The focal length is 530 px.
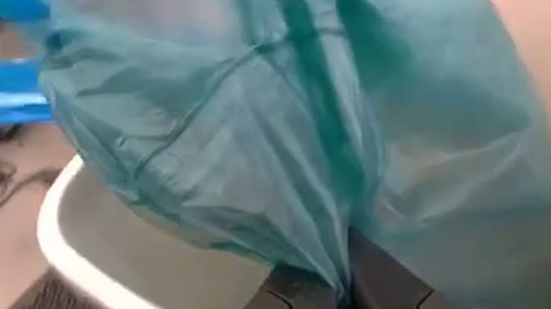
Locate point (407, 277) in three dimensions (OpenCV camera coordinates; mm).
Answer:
(20, 19, 78)

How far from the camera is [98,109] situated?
109 millimetres

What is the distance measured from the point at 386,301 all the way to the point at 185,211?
4.5 centimetres

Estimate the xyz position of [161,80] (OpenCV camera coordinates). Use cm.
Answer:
(-2.3, -1.5, 10.7)

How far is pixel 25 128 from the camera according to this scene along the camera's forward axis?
2719 mm

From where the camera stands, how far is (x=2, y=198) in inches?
85.58

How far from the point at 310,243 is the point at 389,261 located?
0.047ft

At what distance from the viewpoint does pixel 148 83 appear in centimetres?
10.8

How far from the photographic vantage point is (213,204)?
0.321ft

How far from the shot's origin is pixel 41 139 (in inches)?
101.04

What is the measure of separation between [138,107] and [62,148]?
2542 millimetres

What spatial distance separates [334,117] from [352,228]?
0.023 metres

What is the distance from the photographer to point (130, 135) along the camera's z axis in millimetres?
106

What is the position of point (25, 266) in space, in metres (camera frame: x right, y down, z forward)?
(-0.853, 0.382, 1.797)

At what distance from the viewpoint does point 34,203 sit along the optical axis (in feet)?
6.934

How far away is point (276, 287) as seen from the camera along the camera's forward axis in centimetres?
7.5
